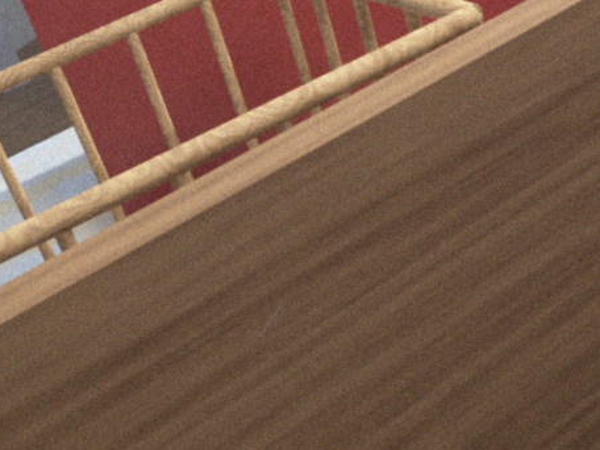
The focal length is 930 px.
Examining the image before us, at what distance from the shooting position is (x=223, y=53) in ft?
1.750

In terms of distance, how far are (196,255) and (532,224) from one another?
5.42 inches

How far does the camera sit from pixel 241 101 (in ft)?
1.804

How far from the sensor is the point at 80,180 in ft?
2.828

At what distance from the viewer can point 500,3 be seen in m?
0.594

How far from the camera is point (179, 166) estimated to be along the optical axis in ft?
1.100

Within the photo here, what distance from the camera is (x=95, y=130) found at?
686 millimetres

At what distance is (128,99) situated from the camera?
2.191 ft

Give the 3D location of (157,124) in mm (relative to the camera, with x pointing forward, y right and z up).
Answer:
(676, -105, 74)

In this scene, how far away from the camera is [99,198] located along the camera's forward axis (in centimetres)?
32.6

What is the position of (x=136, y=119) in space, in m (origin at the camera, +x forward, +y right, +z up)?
(0.676, -0.120, 0.078)

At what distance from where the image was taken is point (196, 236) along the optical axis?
0.271 m

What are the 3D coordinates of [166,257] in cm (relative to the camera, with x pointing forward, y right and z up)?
(26.7, -3.9, -0.9)
